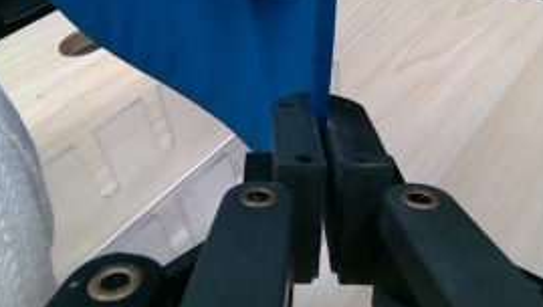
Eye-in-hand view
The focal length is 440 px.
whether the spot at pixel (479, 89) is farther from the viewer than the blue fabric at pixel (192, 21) yes
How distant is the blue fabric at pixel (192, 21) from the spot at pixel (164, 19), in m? They're about 0.013 m apart.
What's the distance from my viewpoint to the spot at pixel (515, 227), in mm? The spot at pixel (515, 227) sits about 218 mm away.
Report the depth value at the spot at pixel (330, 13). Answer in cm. 9.4 cm or so.
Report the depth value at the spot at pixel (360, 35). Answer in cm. Roughly 34.9 cm.
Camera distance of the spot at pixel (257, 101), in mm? Around 163 mm.
